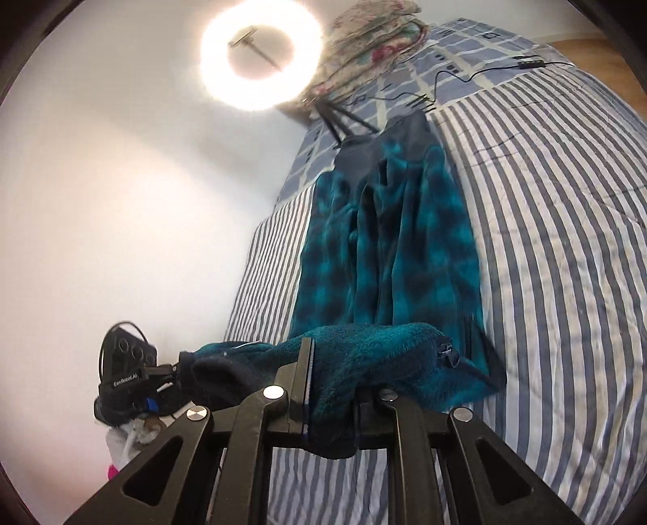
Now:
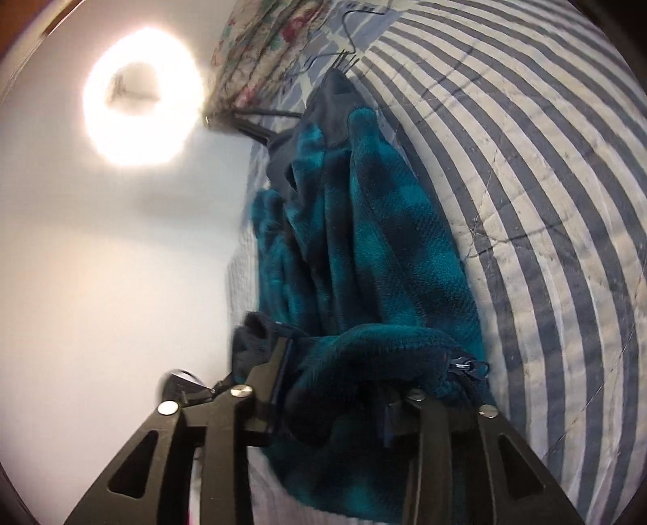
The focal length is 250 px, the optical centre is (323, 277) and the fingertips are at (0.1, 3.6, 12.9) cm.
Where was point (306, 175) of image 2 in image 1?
[395, 167]
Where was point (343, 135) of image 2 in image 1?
[419, 157]
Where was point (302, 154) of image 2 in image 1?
[392, 158]
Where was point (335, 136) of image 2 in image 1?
[413, 155]
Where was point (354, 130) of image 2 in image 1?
[430, 157]
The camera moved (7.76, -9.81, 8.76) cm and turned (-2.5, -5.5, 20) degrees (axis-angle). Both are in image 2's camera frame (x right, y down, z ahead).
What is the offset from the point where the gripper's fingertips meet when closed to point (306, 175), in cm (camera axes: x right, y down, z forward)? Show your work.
Match in image 1: (395, 167)
Lens distortion: large, but it mostly cancels out here
Without the rotation = (395, 167) rotated by (2.5, 5.5, -20) degrees = (377, 128)
Shift in x = 377 - 306 = 71 px
Pixels from centre = 377 - 323 = 54 px
Depth = (focal length · move right - pixels from centre · move ahead) / shift = (250 · 7.76 - 54 · 8.76) / 71 = (1940 - 473.04) / 71 = 1466.96 / 71 = 20.7 cm
Right of the camera ≈ -1.5 cm
Down from the camera ≈ -9.1 cm
From the fingertips = (right, down, depth) - fingertips = (-1.5, -9.1, 20.7) - (0.1, 3.6, 12.9) = (-1.6, -12.7, 7.8) cm
If I closed now, would that point be between the fingertips? no
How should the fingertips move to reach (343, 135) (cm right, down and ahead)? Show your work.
Match in image 1: (419, 157)
Lens distortion: too large to triangulate
Depth by eye ≈ 19.2 cm
Right of the camera ≈ 1.8 cm
Down from the camera ≈ -12.4 cm
From the fingertips = (right, down, depth) - fingertips = (1.8, -12.4, 19.2) - (0.1, 3.6, 12.9) = (1.7, -16.0, 6.3) cm
If I closed now, would that point be between the fingertips? no
